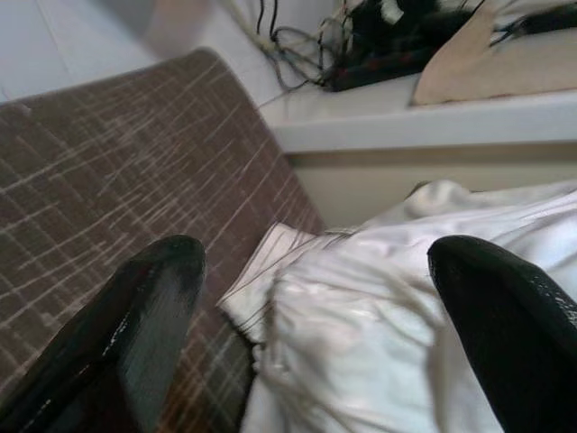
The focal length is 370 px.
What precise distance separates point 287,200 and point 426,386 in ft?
0.840

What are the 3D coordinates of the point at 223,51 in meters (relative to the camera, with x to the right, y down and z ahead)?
(-0.091, -0.226, 0.497)

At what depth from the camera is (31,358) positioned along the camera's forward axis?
0.666ft

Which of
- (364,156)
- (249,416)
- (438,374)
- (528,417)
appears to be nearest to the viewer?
(528,417)

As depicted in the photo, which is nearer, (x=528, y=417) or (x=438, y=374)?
(x=528, y=417)

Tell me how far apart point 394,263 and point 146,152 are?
21.7 cm

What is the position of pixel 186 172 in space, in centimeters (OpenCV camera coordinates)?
(-9.4, -4.1, 33.1)

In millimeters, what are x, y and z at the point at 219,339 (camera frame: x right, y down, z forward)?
(-62, 107, 323)

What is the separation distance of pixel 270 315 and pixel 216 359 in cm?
6.1

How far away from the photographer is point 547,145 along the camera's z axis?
0.339 m

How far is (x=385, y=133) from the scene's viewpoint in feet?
1.273

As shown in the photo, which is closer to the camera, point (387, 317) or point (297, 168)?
point (387, 317)

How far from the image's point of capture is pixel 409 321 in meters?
0.231

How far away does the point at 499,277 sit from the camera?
73 mm

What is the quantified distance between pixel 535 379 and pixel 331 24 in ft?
2.582

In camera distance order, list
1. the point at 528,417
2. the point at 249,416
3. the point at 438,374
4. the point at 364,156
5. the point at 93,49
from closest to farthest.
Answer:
the point at 528,417 → the point at 438,374 → the point at 249,416 → the point at 93,49 → the point at 364,156

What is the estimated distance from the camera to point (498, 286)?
0.239ft

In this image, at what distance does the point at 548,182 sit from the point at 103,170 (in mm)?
400

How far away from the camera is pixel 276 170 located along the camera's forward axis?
0.423 metres

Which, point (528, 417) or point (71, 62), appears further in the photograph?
point (71, 62)

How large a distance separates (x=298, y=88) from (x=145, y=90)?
0.357 metres

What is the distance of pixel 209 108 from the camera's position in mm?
370

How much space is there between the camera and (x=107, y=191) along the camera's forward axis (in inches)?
10.69
